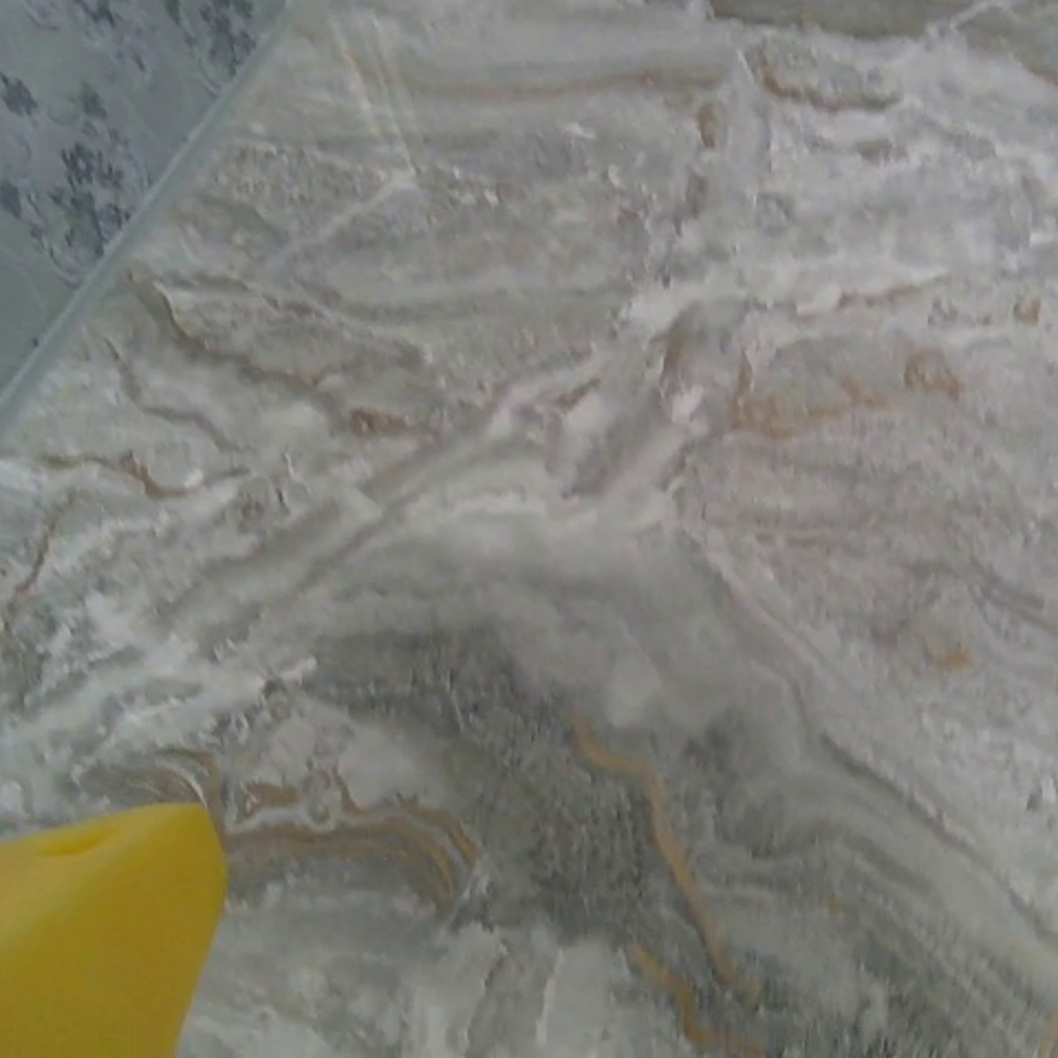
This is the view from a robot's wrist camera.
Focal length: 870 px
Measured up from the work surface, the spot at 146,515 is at 0.0 cm.
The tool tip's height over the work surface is 7.5 cm.
